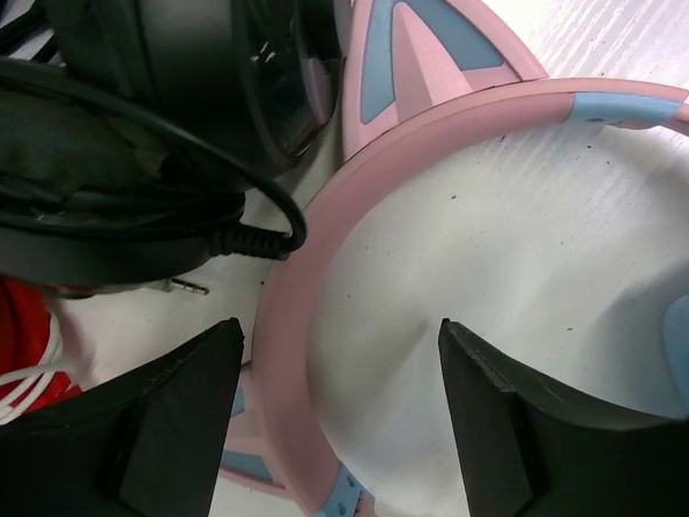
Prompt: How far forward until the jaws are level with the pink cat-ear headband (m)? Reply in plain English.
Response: About 0.026m.

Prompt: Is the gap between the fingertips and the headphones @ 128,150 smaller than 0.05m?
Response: No.

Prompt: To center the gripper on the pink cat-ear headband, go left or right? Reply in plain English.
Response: Should be right.

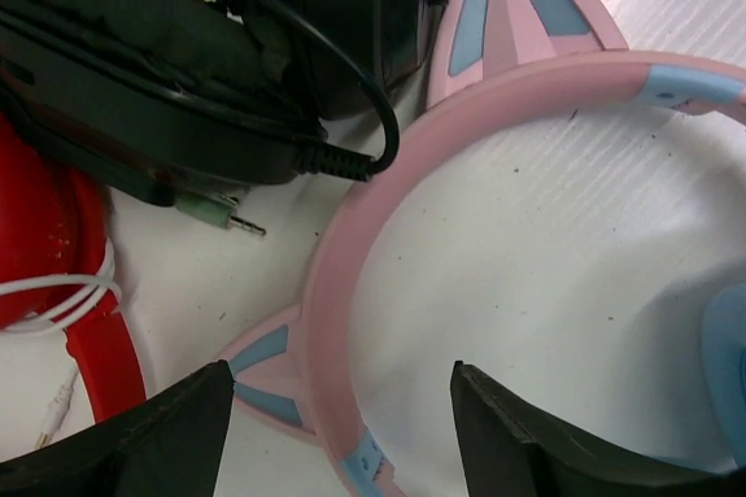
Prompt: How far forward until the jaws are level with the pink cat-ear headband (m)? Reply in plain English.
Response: About 0.057m.

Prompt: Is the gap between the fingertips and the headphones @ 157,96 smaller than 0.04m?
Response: No.

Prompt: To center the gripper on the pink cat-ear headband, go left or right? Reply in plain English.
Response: Should be right.

